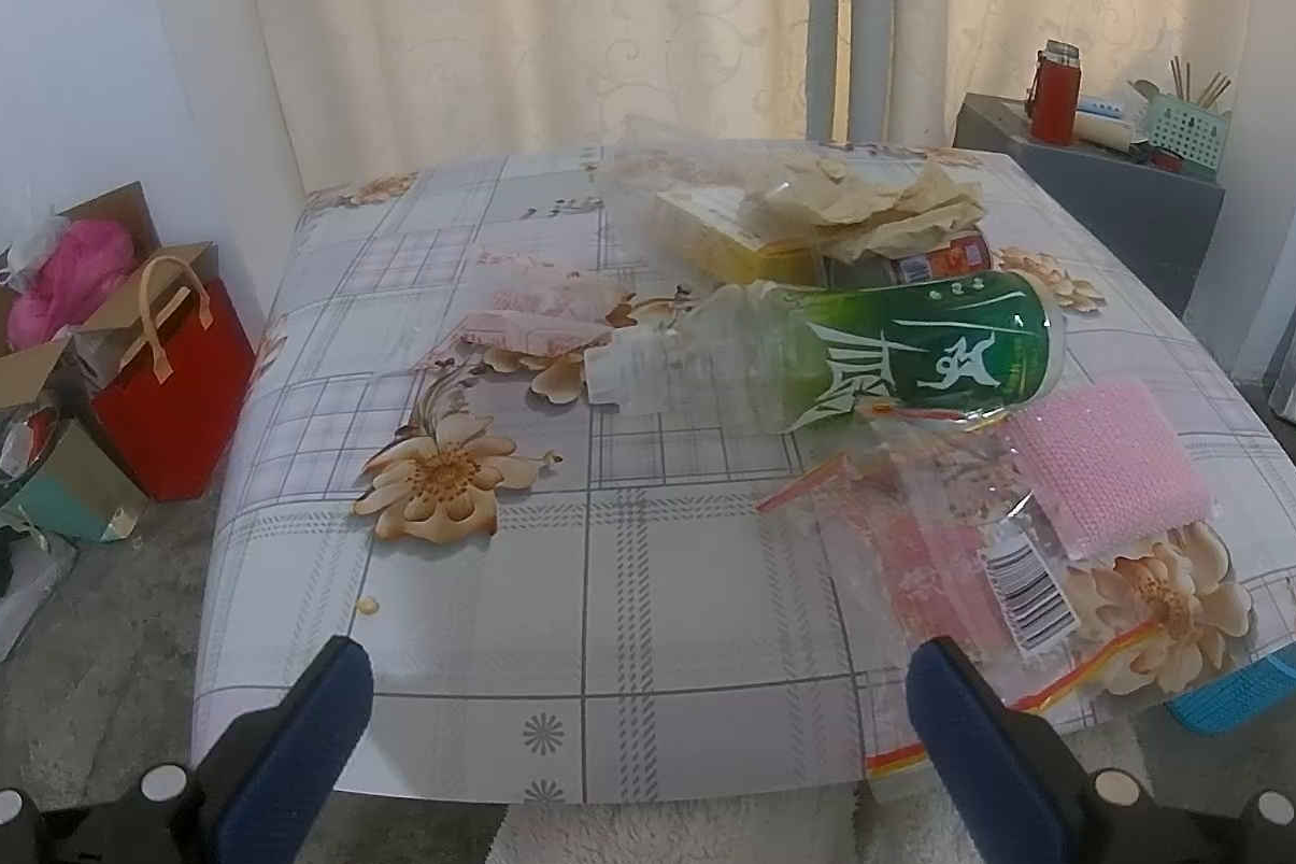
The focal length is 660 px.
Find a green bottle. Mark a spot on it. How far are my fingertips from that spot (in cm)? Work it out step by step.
Where the fingertips would meet: at (629, 638), depth ≈ 13.1 cm
Green bottle: at (766, 356), depth ≈ 28.1 cm
Forward = object depth - fingertip depth = 28.1 - 13.1 = 15.0 cm
Right of the fingertips ≈ 5.9 cm
Down from the fingertips ≈ -8.2 cm
Straight-line distance = sqrt(forward^2 + right^2 + down^2) = sqrt(15.0^2 + 5.9^2 + (-8.2)^2) = 18.1 cm
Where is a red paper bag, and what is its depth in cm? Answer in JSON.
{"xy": [168, 414], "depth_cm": 91.7}
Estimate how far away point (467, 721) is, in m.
0.224
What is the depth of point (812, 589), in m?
0.253
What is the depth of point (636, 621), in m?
0.249
